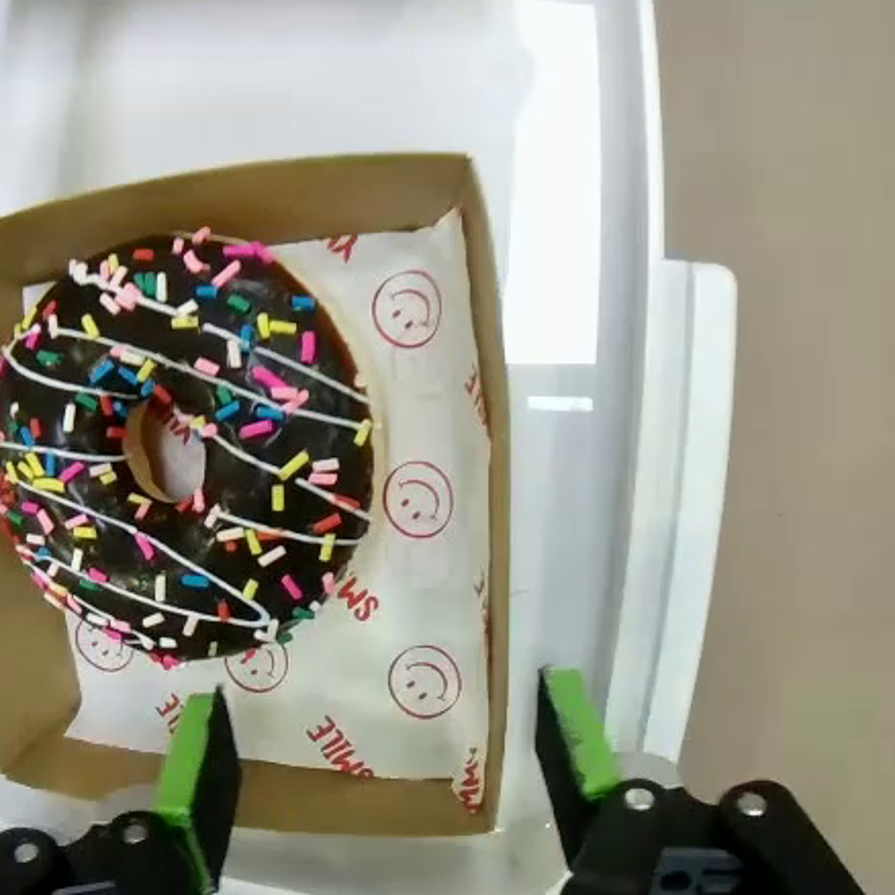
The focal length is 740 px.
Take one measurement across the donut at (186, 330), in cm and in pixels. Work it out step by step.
Physical span ~ 8.9 cm
Edges: (152, 238), (212, 657)
Span in the image = sqrt((212 - 152)**2 + (657 - 238)**2) = 423 px
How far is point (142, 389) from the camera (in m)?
0.143
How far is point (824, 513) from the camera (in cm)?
16.1
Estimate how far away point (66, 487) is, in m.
0.150
